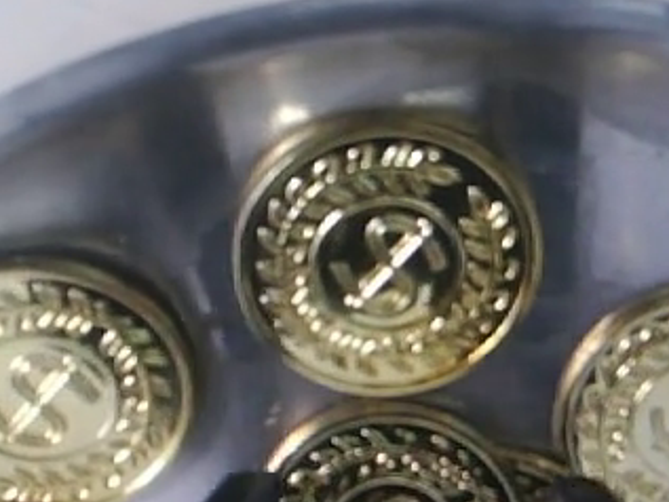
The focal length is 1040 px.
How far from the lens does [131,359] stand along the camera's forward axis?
4.78 inches

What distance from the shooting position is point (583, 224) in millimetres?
119

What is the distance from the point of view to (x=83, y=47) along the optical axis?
0.116 meters

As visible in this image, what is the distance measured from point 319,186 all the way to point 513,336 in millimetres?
30

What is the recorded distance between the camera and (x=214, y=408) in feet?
0.413

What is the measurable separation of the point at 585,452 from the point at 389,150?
4.5 centimetres

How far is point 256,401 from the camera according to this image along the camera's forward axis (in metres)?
0.126

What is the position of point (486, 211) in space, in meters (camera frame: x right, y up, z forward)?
(0.017, 0.004, 0.116)

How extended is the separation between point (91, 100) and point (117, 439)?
4.0cm

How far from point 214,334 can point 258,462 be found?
0.058 feet

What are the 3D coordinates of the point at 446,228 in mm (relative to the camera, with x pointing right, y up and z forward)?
(13, 3, 117)

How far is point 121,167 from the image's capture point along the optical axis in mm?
116

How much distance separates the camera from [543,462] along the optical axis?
0.417 feet

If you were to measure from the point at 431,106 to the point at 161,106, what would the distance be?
0.095ft

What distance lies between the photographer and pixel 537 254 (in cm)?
11.8

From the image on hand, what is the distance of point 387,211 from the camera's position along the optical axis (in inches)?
4.57

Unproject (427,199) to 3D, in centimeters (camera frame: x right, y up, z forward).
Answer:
(1.0, 0.6, 11.5)

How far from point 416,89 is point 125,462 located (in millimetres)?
56
